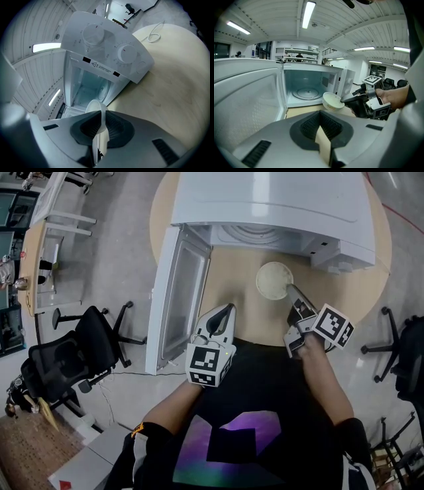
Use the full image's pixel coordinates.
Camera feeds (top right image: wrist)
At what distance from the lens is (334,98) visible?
23.2 centimetres

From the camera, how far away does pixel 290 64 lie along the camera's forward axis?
0.204 meters

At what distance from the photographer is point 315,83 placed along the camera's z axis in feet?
1.835

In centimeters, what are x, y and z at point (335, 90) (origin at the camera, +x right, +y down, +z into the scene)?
(10.8, 4.6, 34.5)

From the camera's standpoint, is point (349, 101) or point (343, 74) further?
point (343, 74)

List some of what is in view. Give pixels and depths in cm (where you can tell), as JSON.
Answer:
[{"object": "open door", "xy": [243, 94]}, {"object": "bowl", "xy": [332, 101], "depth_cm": 21.4}]

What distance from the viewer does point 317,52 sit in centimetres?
276.9

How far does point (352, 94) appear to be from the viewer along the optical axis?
0.607 ft

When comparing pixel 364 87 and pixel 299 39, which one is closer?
pixel 364 87

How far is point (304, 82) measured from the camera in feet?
1.699

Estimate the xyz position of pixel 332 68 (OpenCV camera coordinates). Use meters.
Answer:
(0.077, -0.086, 0.281)

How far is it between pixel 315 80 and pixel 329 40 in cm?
363.1

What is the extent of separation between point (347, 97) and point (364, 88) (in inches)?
3.08

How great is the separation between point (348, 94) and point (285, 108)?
0.307 m

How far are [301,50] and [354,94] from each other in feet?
10.028

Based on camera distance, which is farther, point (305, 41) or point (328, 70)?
point (305, 41)

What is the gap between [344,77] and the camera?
30.6 centimetres

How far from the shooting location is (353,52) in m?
3.415
